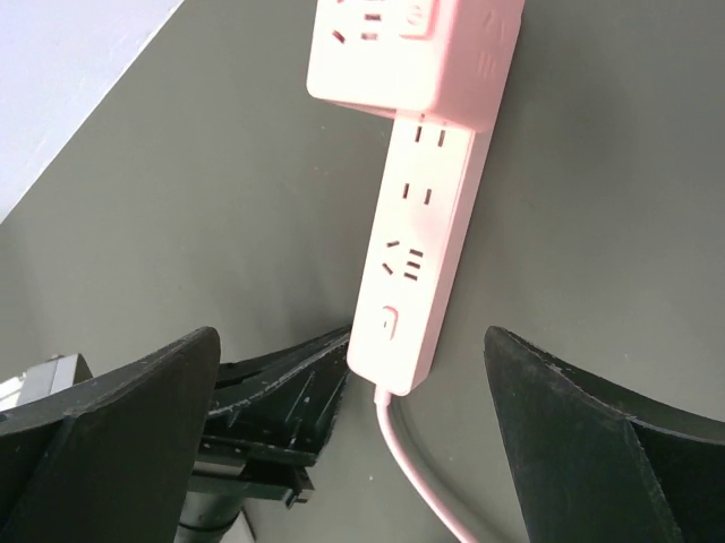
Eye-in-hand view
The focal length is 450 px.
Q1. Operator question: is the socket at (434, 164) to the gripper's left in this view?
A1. no

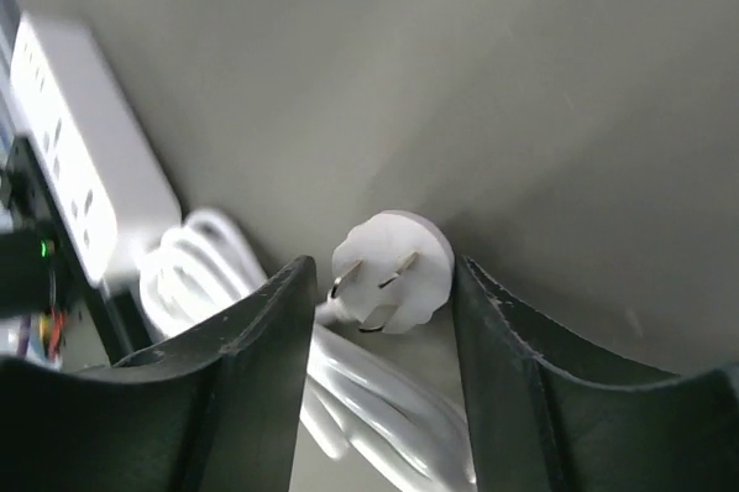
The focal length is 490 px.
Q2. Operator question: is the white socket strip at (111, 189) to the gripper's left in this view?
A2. yes

